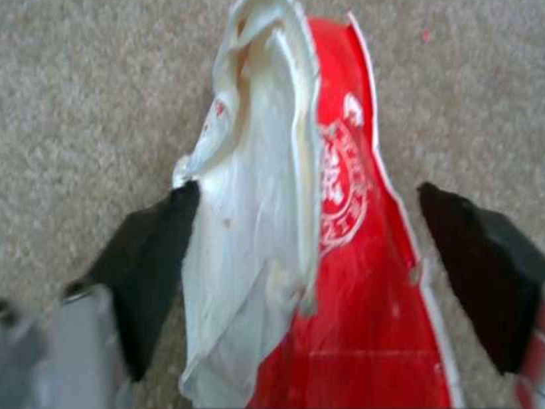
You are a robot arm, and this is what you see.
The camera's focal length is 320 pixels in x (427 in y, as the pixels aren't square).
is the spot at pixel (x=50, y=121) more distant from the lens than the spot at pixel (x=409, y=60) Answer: no
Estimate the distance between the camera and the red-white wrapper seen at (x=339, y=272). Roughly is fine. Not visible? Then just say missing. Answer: approximately 11 centimeters
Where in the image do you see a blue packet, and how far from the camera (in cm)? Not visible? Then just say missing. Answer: missing
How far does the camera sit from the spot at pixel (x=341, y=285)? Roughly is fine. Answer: approximately 10 centimeters
